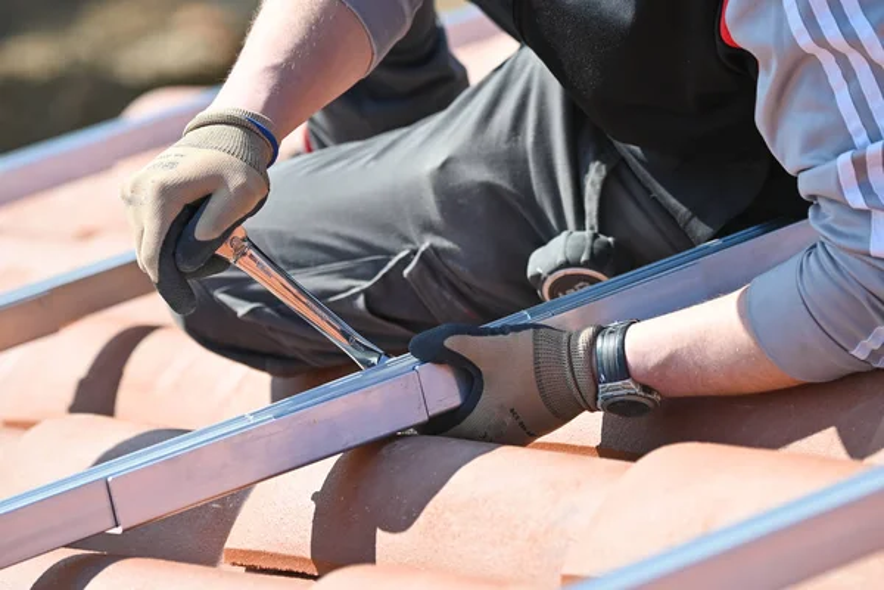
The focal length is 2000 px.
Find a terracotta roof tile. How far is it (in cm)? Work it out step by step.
Pixel: (426, 511)
Edge pixels: (234, 525), (600, 499)
Size in pixels = √((600 - 234)² + (525 - 499)²) = 367 px
True size ≈ 26.5 cm
Distance from the camera = focal length · true size / size in pixels = 2000 · 26.5 / 367 = 144.4 cm
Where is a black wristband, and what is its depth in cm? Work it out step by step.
Pixel: (619, 376)
Edge pixels: (606, 326), (631, 416)
Size in pixels = √((631 - 606)² + (416 - 326)²) = 93 px
True size ≈ 7.1 cm
Distance from the camera = focal length · true size / size in pixels = 2000 · 7.1 / 93 = 152.7 cm
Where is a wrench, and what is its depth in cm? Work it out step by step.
Pixel: (298, 298)
Edge pixels: (224, 241), (380, 363)
Size in pixels = √((380 - 224)² + (363 - 241)²) = 198 px
True size ≈ 15.5 cm
Distance from the camera = focal length · true size / size in pixels = 2000 · 15.5 / 198 = 156.6 cm
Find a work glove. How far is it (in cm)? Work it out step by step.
Pixel: (198, 198)
Edge pixels: (152, 280), (248, 111)
Size in pixels = √((248 - 152)² + (280 - 111)²) = 194 px
True size ≈ 14.7 cm
Distance from the camera = focal length · true size / size in pixels = 2000 · 14.7 / 194 = 151.5 cm
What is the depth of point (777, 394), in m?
1.489
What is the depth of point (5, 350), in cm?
194.4
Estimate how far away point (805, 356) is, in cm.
144.3
